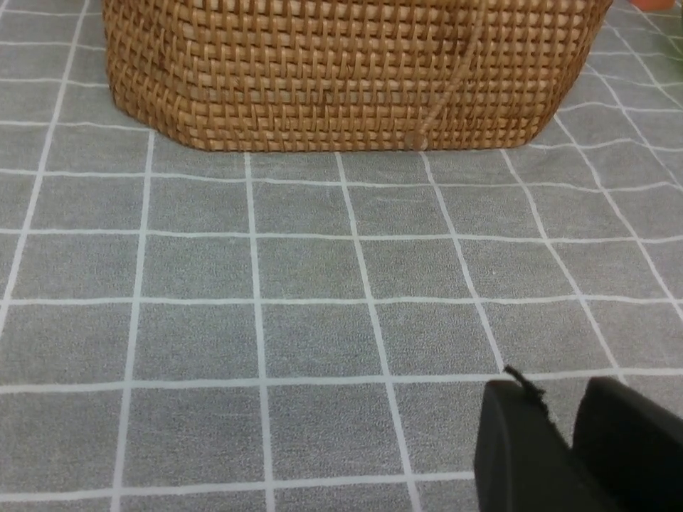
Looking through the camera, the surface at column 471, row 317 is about 11.0 inches away.
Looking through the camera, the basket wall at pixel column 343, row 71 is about 12.5 inches away.
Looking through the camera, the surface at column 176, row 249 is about 10.9 inches away.
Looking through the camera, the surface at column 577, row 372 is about 10.5 inches away.
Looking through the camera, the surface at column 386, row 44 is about 12.3 inches away.
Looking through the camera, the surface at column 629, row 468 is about 4.0 inches away.
